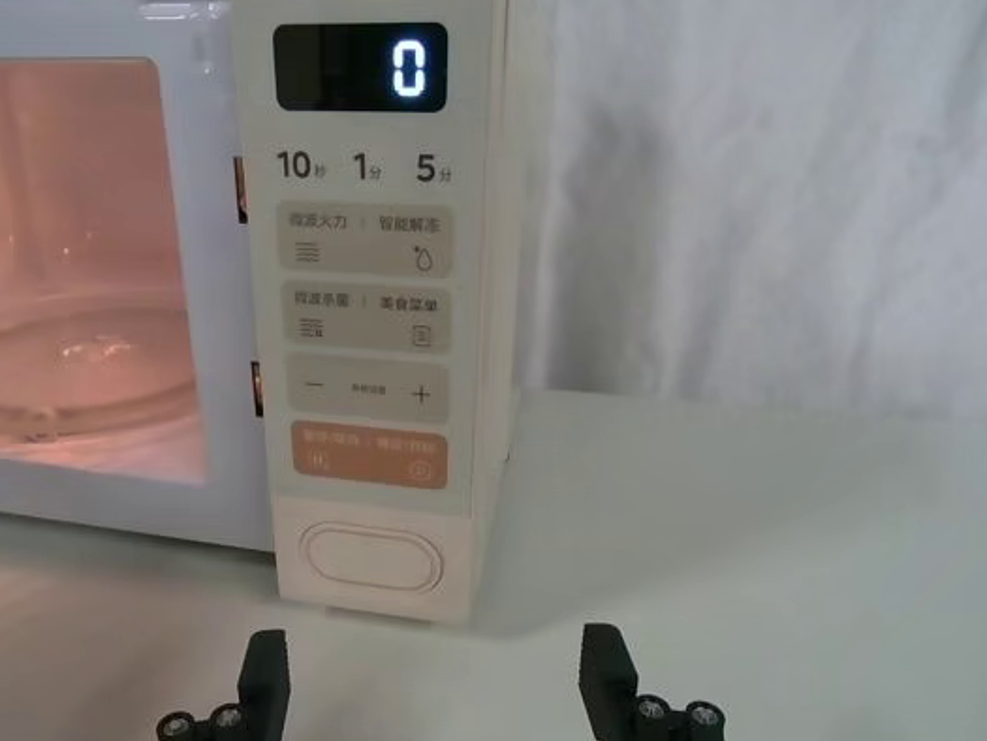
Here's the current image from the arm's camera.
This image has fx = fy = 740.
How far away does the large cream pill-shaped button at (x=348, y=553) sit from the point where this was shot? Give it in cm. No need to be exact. 29 cm
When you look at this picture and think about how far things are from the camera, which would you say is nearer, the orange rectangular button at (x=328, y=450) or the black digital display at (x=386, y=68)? The black digital display
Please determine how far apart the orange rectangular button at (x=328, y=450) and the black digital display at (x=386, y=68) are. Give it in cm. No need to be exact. 13 cm
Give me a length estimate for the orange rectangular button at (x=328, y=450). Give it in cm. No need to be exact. 6 cm
